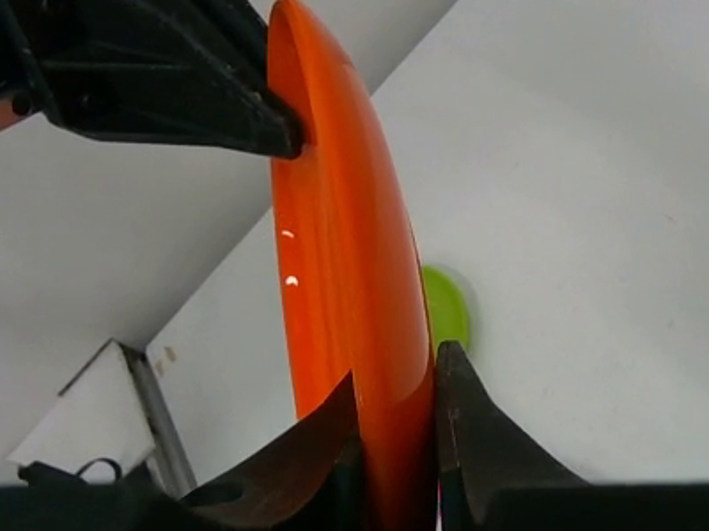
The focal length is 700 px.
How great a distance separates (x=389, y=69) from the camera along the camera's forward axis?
0.828 meters

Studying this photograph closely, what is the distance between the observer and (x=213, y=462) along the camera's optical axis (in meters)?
0.641

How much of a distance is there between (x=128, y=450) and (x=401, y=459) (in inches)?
27.21

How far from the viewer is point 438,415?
102mm

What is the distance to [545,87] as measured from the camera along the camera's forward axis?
1.980 feet

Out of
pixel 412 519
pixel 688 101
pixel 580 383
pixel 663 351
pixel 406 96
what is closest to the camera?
pixel 412 519

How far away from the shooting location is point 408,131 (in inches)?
27.44

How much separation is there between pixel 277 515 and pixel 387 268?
0.144 feet

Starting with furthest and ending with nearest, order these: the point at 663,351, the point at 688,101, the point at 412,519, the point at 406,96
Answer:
the point at 406,96 → the point at 688,101 → the point at 663,351 → the point at 412,519

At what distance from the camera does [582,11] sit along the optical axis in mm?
621

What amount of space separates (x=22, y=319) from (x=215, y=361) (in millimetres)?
233

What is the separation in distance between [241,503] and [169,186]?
0.747 m

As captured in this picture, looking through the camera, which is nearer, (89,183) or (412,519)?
(412,519)

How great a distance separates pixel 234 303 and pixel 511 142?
0.331 meters

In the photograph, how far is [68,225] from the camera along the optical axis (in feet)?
2.498

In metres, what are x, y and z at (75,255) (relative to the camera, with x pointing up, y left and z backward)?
(0.010, 0.293, -0.782)

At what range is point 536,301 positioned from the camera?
0.500 metres

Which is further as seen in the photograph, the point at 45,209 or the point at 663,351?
the point at 45,209

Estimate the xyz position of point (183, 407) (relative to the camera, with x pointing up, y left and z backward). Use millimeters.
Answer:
(-140, 166, -712)

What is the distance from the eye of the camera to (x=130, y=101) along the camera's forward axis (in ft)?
0.753

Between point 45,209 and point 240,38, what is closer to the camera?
point 240,38

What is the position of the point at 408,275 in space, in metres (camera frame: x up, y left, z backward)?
(-0.001, -0.008, -0.103)

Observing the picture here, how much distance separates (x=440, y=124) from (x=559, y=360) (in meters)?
0.293
